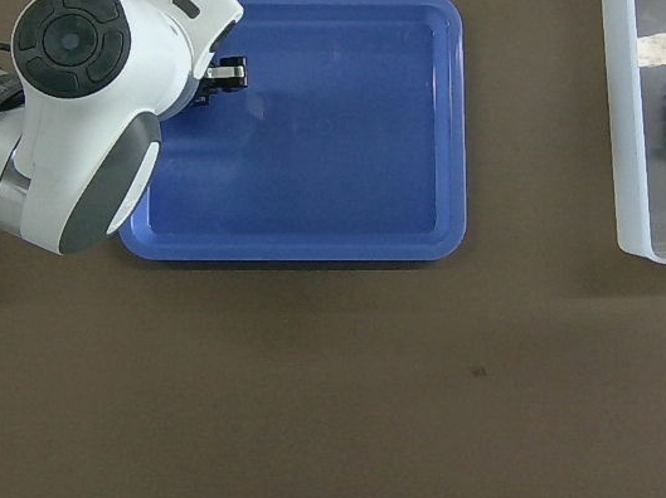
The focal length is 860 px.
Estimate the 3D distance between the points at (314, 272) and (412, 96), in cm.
20.5
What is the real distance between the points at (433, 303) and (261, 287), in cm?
17.2
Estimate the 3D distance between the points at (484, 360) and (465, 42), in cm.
32.0
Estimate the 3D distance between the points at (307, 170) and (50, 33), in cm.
39.5
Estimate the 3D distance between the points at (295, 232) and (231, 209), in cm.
6.8
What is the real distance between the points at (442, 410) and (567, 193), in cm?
25.1
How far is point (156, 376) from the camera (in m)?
0.849
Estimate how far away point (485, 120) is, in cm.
88.4
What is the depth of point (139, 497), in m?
0.827
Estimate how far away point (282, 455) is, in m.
0.839
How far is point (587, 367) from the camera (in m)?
0.854
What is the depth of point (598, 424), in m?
0.847
